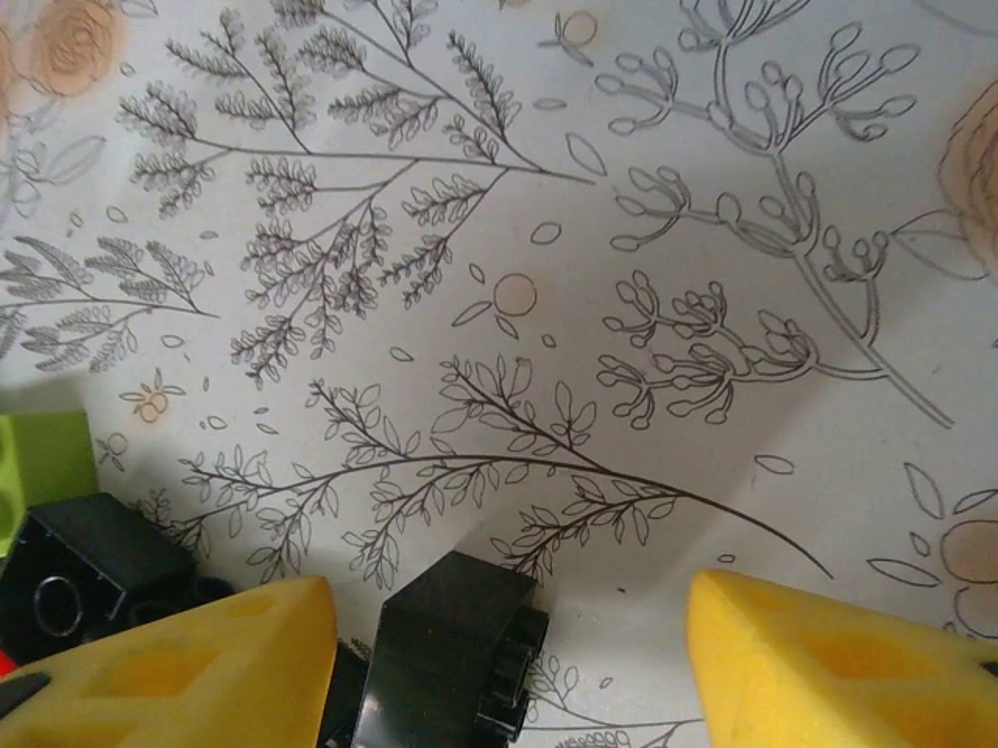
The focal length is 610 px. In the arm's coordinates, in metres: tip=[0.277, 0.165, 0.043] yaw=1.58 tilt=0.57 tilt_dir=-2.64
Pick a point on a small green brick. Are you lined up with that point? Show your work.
Small green brick: pixel (47, 452)
Spot straight below the gripper: (552, 560)
Offset right in the picture: about -0.121 m
Offset up in the picture: about 0.021 m
Picture right, in the arm's axes = (cos(yaw), sin(yaw)) = (cos(1.58), sin(1.58)) = (-0.009, 1.000)
Picture up, in the arm's axes = (-sin(yaw), cos(yaw)) = (-1.000, -0.009)
Move = offset right * picture right + offset up * picture up = -0.121 * (-0.009, 1.000) + 0.021 * (-1.000, -0.009) = (-0.020, -0.121) m
Goal = tip + move = (0.277, 0.165) + (-0.020, -0.121) = (0.257, 0.044) m
Distance to move = sqrt((-0.020)^2 + (-0.121)^2) = 0.123 m
Lined up (within 0.02 m)? 0.123 >= 0.02, so no
